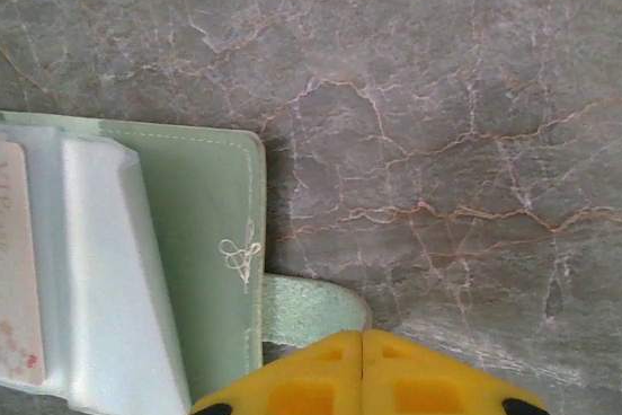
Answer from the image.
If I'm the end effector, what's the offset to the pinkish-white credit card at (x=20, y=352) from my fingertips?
Move 120 millimetres to the left, 48 millimetres down and 44 millimetres forward.

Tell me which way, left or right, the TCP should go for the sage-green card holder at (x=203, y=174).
For the sage-green card holder, it's left.

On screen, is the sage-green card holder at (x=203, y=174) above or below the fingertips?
In the image, the sage-green card holder at (x=203, y=174) is above the fingertips.

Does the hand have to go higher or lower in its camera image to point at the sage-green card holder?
Go up.

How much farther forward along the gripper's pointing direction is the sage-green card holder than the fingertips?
The sage-green card holder is 49 millimetres ahead.

